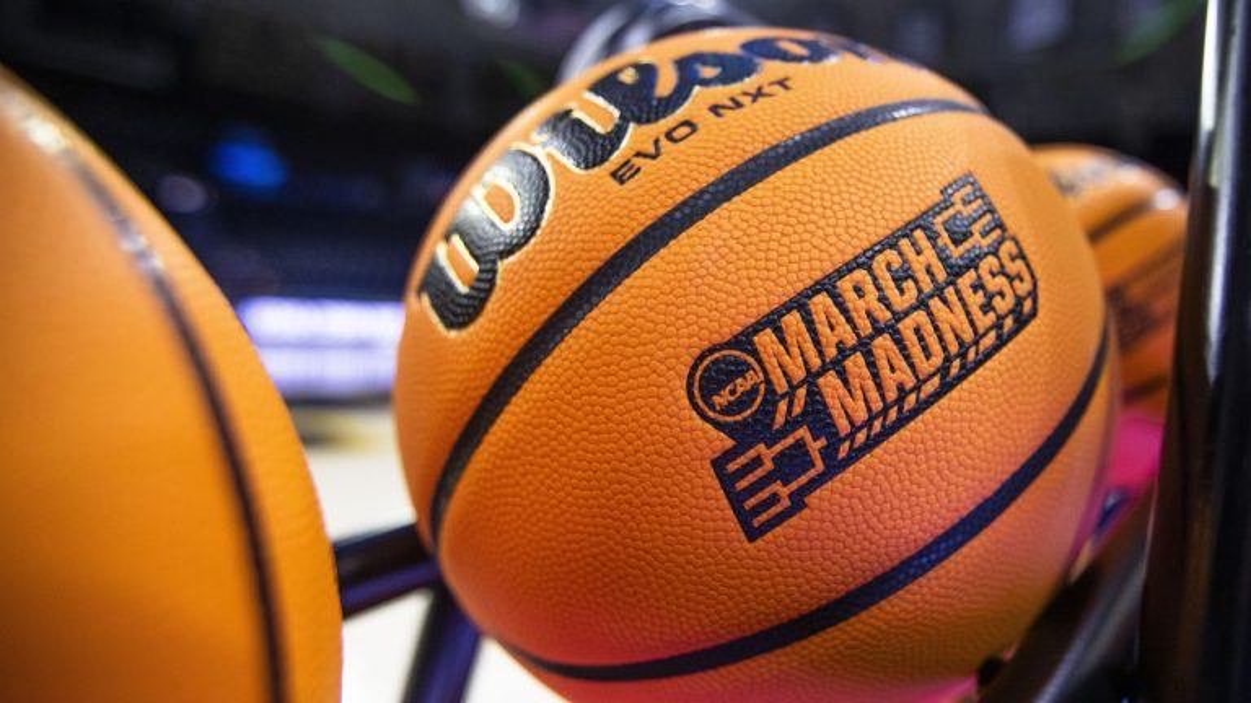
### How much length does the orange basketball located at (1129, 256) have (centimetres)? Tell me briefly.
Probably 20.5 cm.

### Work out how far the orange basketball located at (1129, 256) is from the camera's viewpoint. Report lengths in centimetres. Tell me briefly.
Estimated at 96.1 cm.

